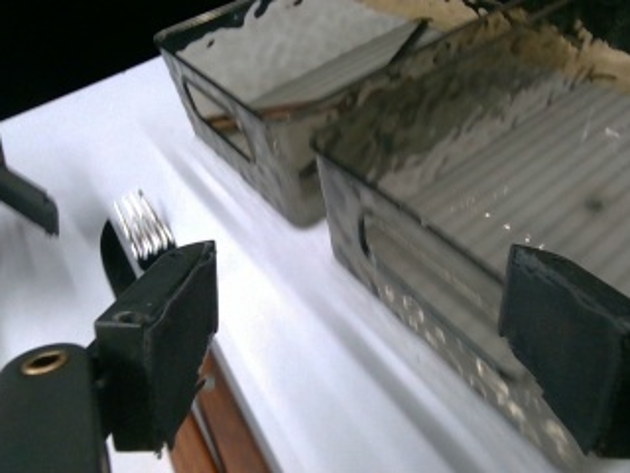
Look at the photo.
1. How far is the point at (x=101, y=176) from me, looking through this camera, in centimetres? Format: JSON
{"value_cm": 32.2}
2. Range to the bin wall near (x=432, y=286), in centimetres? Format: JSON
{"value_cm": 16.4}
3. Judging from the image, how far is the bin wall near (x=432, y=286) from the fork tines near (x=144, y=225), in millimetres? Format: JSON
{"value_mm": 192}
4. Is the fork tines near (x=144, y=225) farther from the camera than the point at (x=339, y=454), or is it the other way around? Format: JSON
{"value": "fork tines near (x=144, y=225)"}
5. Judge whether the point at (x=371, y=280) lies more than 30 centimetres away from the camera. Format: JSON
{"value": false}
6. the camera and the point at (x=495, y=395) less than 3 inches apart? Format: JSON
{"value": false}
